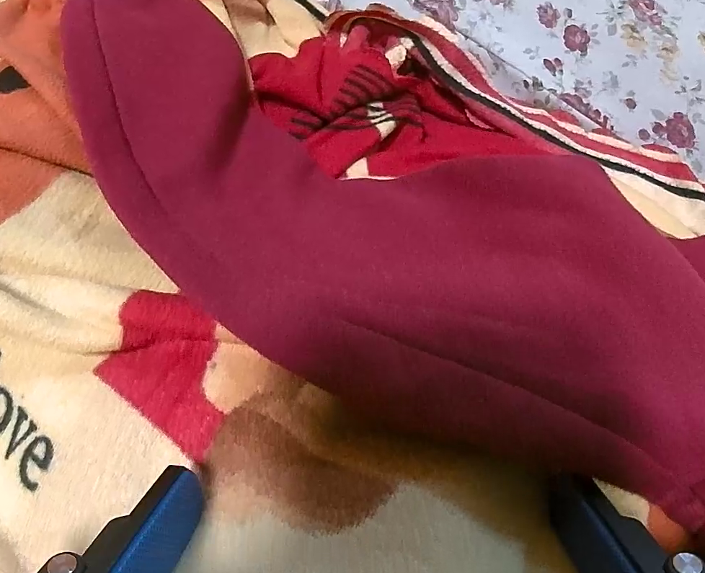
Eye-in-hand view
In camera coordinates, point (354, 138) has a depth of 0.239 metres.
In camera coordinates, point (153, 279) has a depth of 0.154 metres.
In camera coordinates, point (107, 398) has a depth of 0.122 metres.
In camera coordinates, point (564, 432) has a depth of 0.090 metres.
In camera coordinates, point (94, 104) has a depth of 0.167 metres.
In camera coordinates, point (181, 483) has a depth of 0.092 metres.
